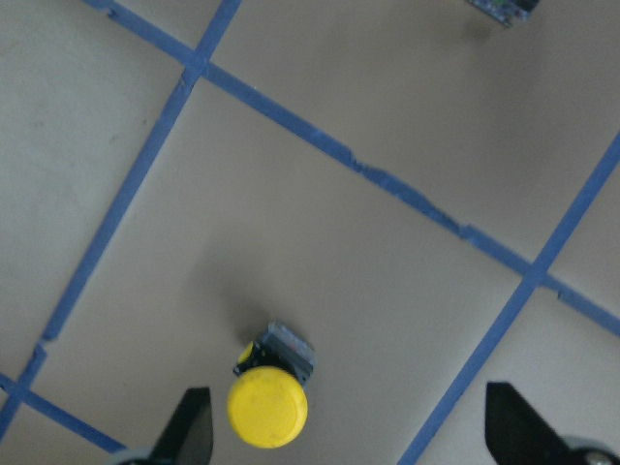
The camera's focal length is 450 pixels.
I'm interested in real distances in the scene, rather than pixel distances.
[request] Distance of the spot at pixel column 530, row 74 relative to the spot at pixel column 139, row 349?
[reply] 289mm
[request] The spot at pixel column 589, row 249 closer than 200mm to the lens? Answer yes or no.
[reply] no
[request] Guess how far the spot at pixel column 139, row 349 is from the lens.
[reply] 288mm
